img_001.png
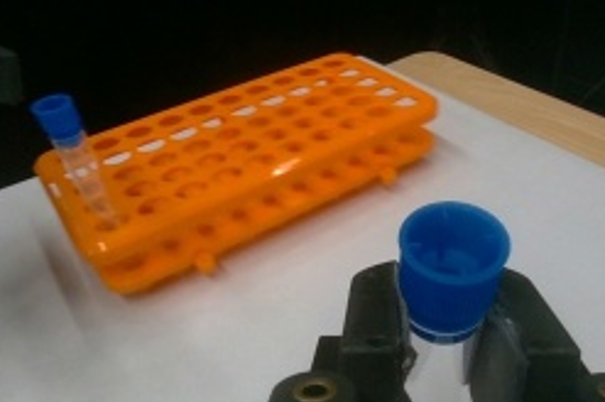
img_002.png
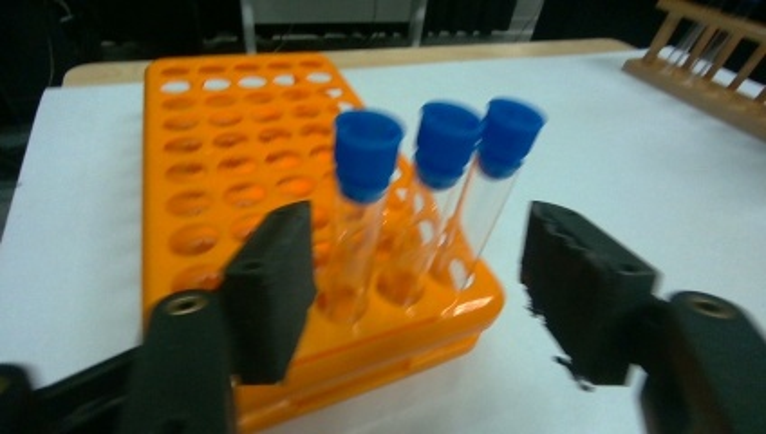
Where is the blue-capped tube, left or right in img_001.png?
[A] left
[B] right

[A]

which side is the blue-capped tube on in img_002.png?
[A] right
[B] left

[A]

